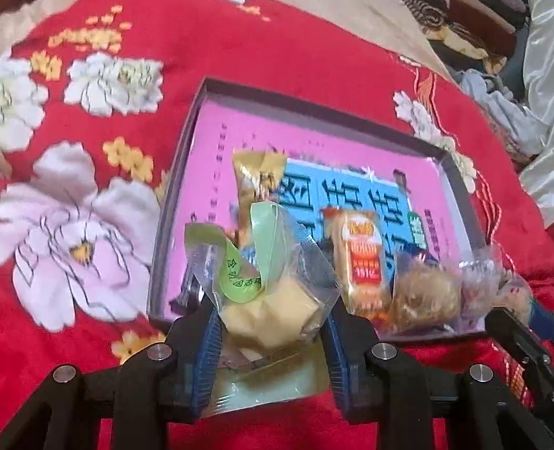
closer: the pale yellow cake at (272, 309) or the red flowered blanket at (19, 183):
The pale yellow cake.
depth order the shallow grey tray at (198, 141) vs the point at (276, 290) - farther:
The shallow grey tray at (198, 141).
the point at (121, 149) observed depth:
21.6 cm.
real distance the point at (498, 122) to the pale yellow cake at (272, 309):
153.8 cm.
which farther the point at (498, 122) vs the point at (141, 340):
The point at (498, 122).
